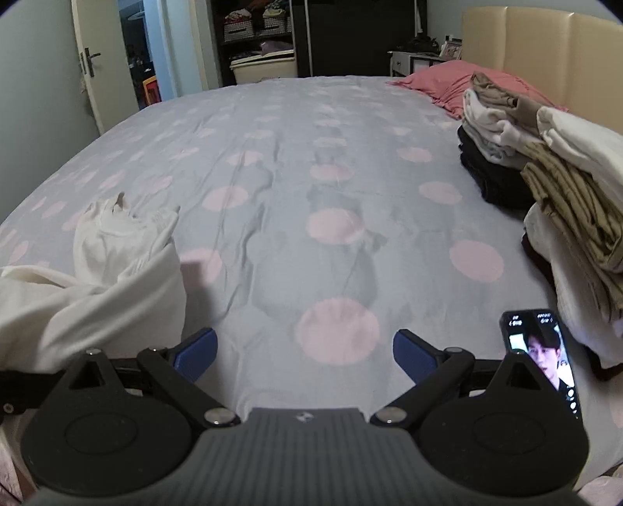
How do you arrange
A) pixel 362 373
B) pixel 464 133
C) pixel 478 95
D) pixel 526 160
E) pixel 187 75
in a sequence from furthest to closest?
pixel 187 75, pixel 464 133, pixel 478 95, pixel 526 160, pixel 362 373

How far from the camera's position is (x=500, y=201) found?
0.37m

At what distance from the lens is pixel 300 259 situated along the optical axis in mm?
322

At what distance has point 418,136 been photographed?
0.60 meters

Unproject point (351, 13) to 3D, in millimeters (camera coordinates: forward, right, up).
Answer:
(1719, 366, 2047)

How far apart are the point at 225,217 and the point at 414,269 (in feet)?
0.84

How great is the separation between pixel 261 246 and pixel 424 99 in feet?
3.18

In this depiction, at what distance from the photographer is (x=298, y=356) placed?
0.780ft

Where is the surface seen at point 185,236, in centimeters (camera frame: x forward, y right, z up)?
(36.7, -16.2, 3.6)

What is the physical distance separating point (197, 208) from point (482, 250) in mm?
400

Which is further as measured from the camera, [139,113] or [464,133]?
[139,113]

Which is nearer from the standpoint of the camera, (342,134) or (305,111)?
(342,134)

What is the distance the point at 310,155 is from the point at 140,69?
4.28 meters

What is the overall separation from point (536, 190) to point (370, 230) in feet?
0.68

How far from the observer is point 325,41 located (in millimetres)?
1909

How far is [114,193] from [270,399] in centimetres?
53.8

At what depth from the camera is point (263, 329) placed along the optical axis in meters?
0.26

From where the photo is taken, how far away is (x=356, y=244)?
33.4 cm

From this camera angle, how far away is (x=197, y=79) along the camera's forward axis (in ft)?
9.44

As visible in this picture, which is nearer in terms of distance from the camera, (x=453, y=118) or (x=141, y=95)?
(x=453, y=118)

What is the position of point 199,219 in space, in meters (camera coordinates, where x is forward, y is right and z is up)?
(0.394, -0.151, 0.063)

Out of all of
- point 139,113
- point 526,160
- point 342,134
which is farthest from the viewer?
point 139,113

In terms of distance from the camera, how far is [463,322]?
0.24 metres
